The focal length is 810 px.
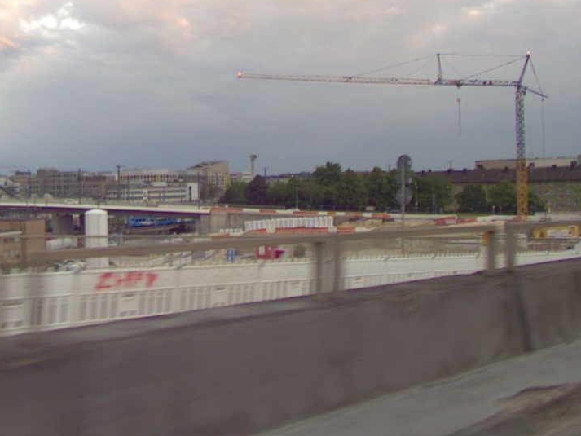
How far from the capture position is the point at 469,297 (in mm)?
6338

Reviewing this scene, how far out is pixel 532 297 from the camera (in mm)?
7135

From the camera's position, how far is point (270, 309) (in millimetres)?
15260

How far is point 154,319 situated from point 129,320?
1.91ft

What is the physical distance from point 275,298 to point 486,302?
9.02m

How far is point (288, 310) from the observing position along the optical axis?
15794mm

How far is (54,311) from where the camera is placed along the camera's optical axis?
11071 mm

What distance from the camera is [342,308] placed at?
16514mm

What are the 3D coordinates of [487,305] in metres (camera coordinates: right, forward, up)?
(1.40, 6.50, -0.62)

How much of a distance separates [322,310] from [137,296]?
517 cm

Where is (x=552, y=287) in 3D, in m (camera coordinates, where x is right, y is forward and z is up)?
(2.09, 7.40, -0.54)

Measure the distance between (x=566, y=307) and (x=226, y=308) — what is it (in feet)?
24.6

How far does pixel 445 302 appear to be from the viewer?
6.03 m

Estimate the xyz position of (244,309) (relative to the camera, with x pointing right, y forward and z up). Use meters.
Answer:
(-0.87, 14.58, -1.55)

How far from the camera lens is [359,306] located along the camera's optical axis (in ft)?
59.7

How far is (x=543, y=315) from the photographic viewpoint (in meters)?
7.18
